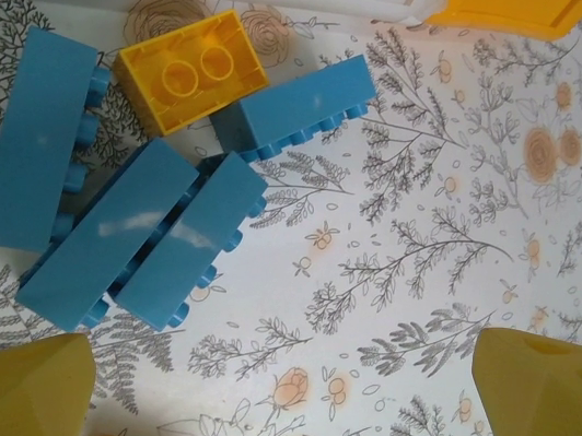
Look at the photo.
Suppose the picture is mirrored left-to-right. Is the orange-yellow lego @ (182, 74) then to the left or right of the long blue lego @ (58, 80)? left
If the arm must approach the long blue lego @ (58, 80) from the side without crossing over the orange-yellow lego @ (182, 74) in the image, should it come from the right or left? left
